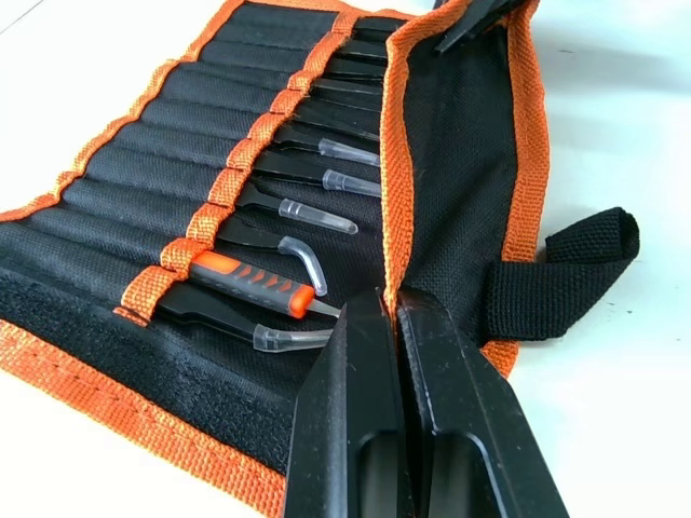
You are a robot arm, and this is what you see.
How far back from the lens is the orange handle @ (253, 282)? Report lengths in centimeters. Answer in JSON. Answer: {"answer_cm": 11.9}
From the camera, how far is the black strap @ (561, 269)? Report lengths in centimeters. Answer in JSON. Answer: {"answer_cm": 11.2}
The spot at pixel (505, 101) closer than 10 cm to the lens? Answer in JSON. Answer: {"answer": false}
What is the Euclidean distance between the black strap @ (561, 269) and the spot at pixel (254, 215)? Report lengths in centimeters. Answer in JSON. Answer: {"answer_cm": 9.2}
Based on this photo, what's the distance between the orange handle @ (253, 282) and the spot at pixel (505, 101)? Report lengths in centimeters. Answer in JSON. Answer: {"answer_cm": 10.8}
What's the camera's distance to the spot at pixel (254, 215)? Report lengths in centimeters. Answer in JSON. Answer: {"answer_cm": 13.8}
